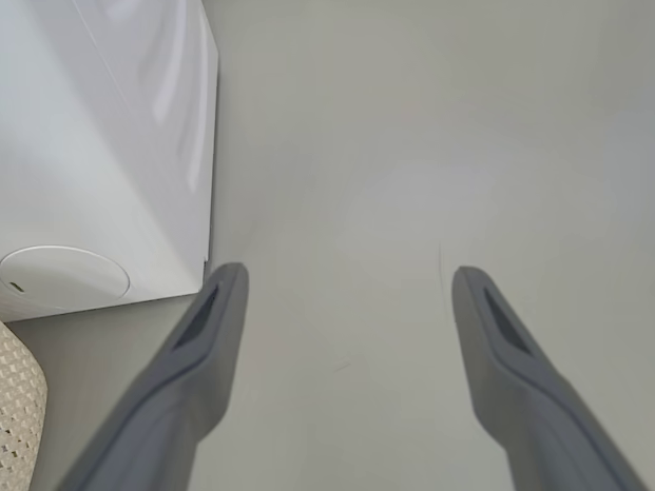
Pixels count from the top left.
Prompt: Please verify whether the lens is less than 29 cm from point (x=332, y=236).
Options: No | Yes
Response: No

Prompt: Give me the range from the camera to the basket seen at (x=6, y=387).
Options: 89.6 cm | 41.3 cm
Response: 41.3 cm

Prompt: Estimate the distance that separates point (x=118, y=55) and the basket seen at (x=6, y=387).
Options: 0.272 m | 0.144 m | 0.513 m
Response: 0.272 m

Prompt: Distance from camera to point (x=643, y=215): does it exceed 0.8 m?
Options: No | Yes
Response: No

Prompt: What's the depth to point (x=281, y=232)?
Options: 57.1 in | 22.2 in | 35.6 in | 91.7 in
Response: 22.2 in

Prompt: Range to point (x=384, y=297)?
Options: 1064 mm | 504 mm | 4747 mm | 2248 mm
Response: 504 mm

